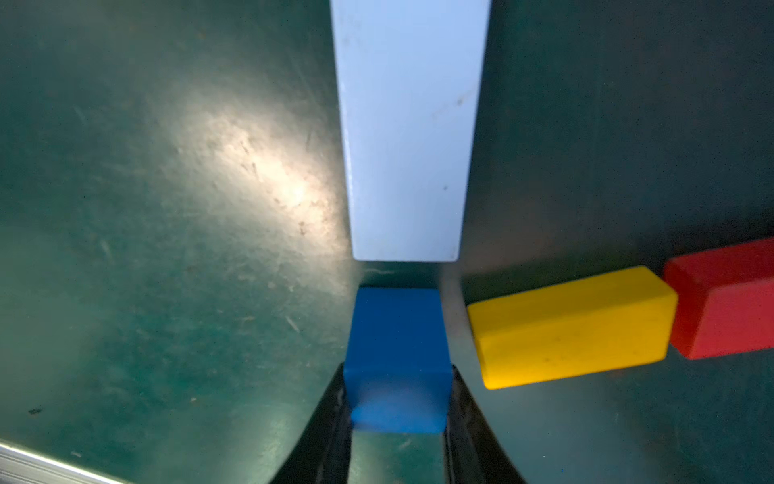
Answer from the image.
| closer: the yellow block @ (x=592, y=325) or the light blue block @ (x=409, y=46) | light blue block |
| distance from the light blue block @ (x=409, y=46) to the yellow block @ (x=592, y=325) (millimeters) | 90 |
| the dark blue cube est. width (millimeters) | 29 |
